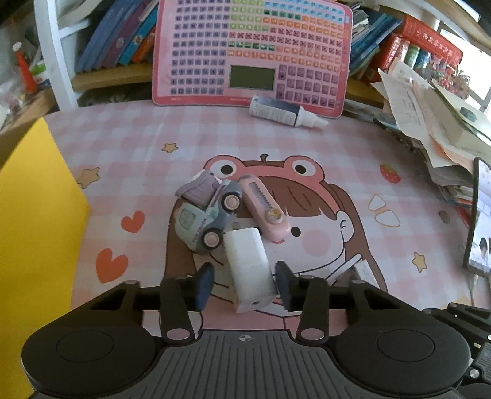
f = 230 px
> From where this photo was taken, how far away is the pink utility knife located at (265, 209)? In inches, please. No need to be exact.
8
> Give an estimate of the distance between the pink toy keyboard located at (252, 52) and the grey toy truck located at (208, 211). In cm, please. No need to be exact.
27
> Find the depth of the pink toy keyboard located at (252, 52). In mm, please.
286
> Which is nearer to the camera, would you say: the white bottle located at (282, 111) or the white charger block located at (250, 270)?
white charger block
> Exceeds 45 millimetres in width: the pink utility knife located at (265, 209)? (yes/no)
No
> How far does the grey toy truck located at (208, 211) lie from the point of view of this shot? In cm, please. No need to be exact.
16
